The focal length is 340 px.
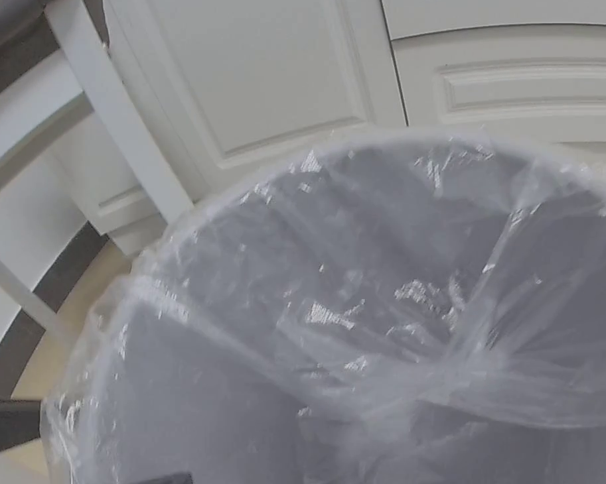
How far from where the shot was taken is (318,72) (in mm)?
525

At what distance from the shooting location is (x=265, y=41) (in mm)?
518

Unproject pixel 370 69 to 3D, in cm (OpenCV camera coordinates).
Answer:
(8.5, -25.7, 49.9)

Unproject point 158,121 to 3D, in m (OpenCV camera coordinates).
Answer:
(-0.271, -0.226, 0.655)

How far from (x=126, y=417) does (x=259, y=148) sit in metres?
0.558

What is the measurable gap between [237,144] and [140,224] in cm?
37.2

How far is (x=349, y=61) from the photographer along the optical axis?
0.501m

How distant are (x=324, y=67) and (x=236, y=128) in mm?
188

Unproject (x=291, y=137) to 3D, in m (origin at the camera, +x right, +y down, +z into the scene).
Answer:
(-0.023, -0.177, 0.610)

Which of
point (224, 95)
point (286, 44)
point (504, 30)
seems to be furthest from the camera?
point (224, 95)

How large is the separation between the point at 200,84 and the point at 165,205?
381 millimetres

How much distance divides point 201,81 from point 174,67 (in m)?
0.055

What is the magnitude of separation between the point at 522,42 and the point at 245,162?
19.18 inches

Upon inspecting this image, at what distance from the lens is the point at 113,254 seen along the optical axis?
1.019m

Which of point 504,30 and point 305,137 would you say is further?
point 305,137

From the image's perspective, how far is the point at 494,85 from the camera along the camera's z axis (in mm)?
447

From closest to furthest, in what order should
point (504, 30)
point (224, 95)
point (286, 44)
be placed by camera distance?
point (504, 30), point (286, 44), point (224, 95)

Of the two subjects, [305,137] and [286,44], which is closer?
[286,44]

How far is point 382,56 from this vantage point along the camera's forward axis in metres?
0.480

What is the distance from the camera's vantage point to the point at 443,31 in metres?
0.424

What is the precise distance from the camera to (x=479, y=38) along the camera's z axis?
16.33 inches

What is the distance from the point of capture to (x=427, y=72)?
1.549 ft

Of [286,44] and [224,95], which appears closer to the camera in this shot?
[286,44]
